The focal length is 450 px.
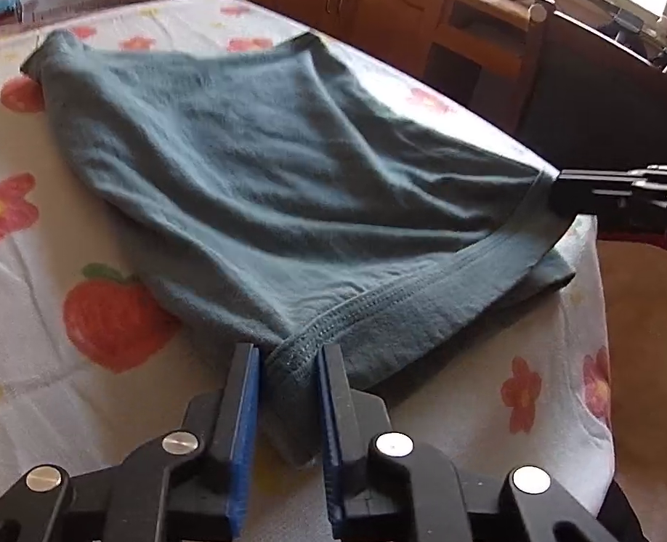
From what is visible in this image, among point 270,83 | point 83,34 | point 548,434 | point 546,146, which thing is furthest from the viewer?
point 546,146

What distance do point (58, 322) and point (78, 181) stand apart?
89mm

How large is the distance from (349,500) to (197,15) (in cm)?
46.1

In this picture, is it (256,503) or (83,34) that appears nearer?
(256,503)

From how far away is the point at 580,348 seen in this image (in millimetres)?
211

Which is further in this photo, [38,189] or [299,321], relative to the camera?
[38,189]

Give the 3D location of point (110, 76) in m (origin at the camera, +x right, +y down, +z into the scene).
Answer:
(-0.131, -0.116, 0.229)

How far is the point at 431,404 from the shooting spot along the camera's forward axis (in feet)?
0.54

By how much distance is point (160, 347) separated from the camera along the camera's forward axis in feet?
0.50

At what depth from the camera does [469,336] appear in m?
0.19

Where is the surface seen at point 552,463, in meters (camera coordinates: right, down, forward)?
(0.093, 0.080, 0.161)

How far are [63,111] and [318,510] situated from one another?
244 millimetres

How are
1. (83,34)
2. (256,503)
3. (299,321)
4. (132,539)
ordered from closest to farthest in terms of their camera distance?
1. (132,539)
2. (256,503)
3. (299,321)
4. (83,34)

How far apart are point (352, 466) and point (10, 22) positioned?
2.01 metres

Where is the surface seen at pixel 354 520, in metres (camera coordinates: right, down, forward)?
(0.004, 0.041, 0.067)

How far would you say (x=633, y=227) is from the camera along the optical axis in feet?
0.55

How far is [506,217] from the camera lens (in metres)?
0.21

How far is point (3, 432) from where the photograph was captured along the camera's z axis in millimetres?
114

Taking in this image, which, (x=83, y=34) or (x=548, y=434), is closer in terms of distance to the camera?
(x=548, y=434)

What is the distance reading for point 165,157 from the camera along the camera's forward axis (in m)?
0.20

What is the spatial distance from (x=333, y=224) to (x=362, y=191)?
29mm

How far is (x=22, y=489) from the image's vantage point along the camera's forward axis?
0.187ft

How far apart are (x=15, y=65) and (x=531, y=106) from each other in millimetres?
749
